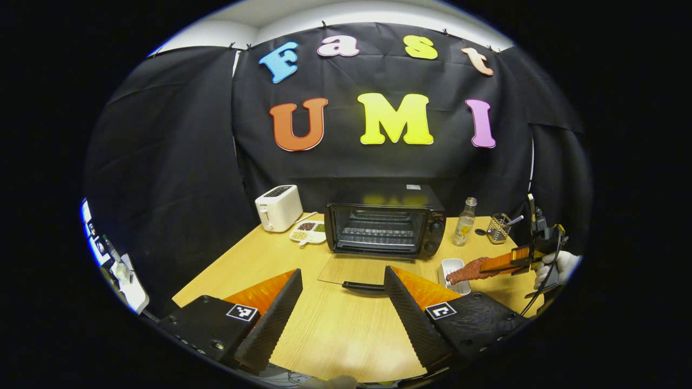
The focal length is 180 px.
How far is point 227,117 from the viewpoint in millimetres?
644

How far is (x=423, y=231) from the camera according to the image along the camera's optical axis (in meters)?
0.397

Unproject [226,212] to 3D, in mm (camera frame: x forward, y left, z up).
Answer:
(727, 596, -80)

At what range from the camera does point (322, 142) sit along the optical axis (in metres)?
0.725

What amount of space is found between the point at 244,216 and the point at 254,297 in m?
0.880

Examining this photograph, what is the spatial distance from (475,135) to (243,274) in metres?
1.083

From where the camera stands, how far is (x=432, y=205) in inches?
15.28

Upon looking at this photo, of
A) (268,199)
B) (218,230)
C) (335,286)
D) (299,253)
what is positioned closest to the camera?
(335,286)

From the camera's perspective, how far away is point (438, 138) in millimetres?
627

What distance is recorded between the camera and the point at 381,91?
610 mm

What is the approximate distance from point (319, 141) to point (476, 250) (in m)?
0.777

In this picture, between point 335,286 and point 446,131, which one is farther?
point 446,131

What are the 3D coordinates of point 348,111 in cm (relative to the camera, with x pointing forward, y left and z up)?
(66.5, -2.1, 43.6)

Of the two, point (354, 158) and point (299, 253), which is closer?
point (299, 253)

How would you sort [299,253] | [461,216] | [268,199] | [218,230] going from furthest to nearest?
[218,230] → [268,199] → [299,253] → [461,216]

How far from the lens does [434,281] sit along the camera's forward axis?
0.345 meters

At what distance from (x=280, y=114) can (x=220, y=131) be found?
32.4cm

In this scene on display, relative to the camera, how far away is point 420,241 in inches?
16.11

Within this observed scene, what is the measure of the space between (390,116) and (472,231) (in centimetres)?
62.5

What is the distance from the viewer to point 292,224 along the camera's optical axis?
2.209 ft

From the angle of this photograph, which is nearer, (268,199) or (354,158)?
(268,199)

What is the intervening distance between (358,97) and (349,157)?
319 millimetres

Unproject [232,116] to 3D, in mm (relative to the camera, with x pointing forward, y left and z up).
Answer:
(698, 613, 515)
